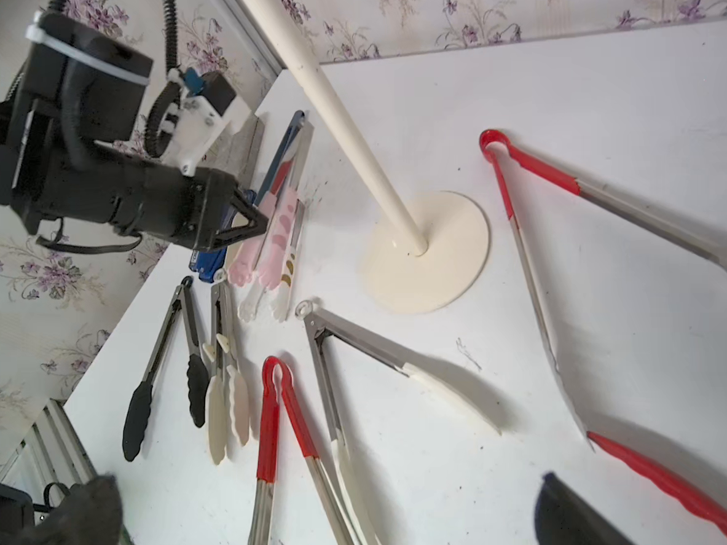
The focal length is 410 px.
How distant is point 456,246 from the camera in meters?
0.43

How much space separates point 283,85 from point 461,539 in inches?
28.69

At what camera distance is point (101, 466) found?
1.731ft

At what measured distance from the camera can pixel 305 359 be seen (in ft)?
1.50

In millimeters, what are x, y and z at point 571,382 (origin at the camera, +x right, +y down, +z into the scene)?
(155, 77, 334)

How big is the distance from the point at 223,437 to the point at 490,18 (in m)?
0.59

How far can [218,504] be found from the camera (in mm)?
420

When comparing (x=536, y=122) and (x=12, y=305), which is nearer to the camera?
(x=536, y=122)

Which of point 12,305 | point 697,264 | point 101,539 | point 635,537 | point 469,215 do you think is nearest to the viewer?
point 101,539

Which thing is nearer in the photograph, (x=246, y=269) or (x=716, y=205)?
(x=716, y=205)

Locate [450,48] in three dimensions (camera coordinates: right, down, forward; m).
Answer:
(0.126, -0.314, 0.635)

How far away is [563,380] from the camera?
0.34 meters

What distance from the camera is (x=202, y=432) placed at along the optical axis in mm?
473

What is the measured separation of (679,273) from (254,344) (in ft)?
1.36

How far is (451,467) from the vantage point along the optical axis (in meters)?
0.34

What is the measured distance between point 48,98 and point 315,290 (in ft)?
1.04

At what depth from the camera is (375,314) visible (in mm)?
442

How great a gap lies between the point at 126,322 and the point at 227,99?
46.6cm

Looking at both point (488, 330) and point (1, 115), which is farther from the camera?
point (488, 330)

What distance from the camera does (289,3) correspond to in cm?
70.2

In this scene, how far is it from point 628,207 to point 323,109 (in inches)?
10.26

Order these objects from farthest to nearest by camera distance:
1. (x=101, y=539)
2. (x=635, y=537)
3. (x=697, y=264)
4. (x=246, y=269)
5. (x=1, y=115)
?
(x=246, y=269)
(x=697, y=264)
(x=635, y=537)
(x=1, y=115)
(x=101, y=539)

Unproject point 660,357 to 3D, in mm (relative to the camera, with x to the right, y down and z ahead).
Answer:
(206, 55, 317)
